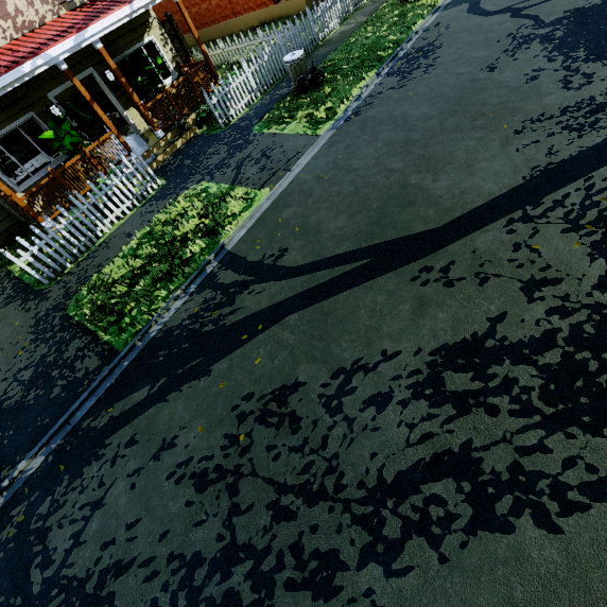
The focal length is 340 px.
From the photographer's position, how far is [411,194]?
19.5 feet

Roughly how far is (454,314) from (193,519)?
3.91m

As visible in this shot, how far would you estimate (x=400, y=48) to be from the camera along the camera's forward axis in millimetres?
10248

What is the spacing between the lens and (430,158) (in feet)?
20.9

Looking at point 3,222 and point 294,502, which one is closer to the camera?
point 294,502

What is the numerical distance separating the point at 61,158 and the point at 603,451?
47.5 ft

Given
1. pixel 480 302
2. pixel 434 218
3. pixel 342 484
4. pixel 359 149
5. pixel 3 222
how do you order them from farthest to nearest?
1. pixel 3 222
2. pixel 359 149
3. pixel 434 218
4. pixel 480 302
5. pixel 342 484

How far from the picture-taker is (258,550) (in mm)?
3496

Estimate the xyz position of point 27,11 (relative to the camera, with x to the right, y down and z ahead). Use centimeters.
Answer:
(-767, -815, 963)

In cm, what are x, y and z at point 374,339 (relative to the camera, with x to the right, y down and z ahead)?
(94, 46, 445)

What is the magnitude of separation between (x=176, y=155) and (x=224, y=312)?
7.67 meters

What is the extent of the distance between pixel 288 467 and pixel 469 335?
2610mm

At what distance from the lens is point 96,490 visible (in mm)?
4667

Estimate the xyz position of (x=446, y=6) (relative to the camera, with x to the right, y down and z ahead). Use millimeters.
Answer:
(4896, -10158, 11218)

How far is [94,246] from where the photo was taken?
9.15 m

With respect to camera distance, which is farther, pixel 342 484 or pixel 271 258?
pixel 271 258

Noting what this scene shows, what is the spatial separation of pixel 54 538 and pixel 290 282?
4.58 metres

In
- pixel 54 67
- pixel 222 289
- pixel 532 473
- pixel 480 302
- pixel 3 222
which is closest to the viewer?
pixel 532 473

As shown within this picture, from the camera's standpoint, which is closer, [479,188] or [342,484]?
[342,484]

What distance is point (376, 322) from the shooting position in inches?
181

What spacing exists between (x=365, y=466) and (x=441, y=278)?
2.64 meters

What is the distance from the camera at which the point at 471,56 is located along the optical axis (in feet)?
27.2

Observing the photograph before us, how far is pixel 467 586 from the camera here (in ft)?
9.04
